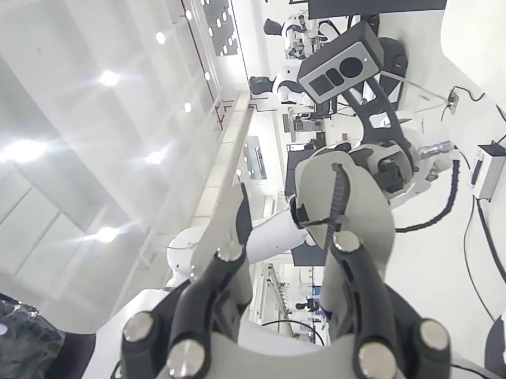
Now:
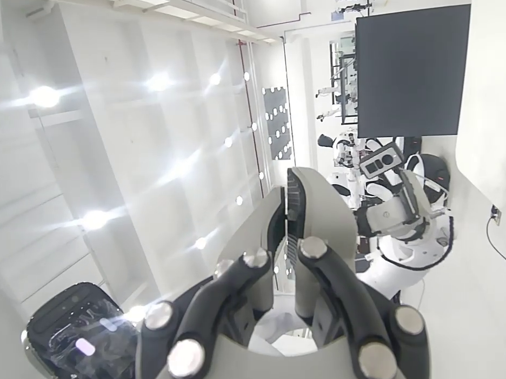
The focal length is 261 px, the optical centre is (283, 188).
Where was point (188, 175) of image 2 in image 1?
[121, 83]
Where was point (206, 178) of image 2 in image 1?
[142, 87]
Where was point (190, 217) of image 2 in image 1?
[134, 135]
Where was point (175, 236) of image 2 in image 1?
[122, 158]
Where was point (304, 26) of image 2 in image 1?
out of view
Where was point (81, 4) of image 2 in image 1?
out of view
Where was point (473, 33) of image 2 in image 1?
out of view
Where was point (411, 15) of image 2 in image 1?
out of view
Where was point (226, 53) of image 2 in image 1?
out of view
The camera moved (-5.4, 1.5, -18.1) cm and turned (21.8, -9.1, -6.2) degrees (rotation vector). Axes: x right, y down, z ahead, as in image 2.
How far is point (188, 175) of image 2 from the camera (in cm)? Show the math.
Same point in image 1: (121, 83)
Lens distortion: too large to triangulate
Estimated depth ≈ 513.4 cm
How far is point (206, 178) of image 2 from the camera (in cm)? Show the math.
Same point in image 1: (142, 87)
Lens distortion: too large to triangulate
Estimated depth ≈ 550.2 cm
